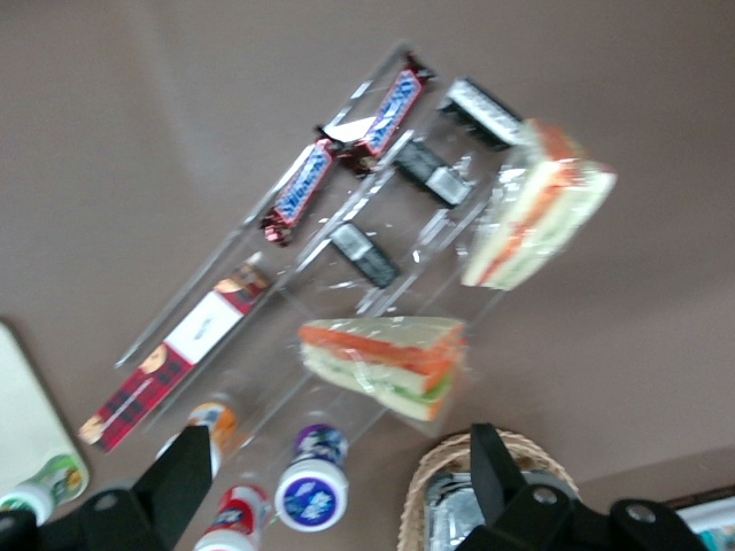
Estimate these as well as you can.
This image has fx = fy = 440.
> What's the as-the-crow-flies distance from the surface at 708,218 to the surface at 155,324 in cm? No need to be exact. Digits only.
71
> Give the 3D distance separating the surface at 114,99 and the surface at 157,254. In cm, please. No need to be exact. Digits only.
19
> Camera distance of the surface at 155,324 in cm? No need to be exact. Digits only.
56
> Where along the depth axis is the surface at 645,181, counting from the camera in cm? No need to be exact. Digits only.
54
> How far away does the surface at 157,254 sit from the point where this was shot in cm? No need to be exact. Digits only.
55
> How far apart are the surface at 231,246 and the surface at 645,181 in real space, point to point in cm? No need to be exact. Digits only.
52
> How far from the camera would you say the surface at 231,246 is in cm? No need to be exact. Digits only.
55
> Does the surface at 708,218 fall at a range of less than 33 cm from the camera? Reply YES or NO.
NO.
